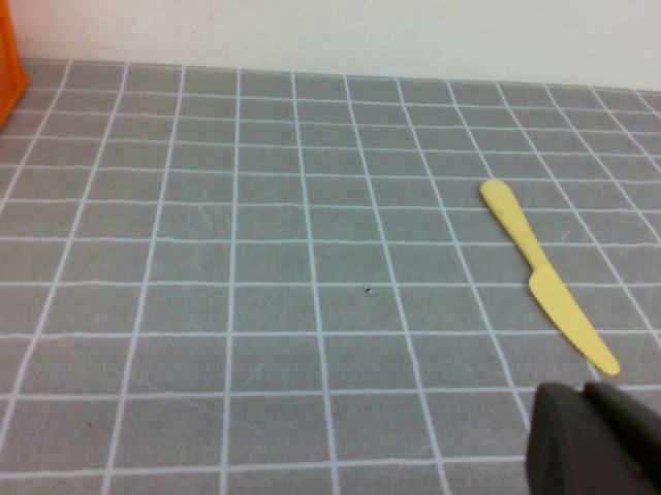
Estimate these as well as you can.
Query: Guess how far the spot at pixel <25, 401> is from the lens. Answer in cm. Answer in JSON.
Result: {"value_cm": 31.0}
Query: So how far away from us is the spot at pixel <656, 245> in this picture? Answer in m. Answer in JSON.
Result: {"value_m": 0.470}
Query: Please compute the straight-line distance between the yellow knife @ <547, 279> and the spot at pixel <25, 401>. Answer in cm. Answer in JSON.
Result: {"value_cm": 31.9}
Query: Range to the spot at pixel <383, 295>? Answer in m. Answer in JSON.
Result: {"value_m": 0.396}
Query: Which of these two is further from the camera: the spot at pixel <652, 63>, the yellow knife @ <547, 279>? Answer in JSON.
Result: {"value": "spot at pixel <652, 63>"}
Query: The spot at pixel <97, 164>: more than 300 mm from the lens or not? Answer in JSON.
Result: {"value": true}
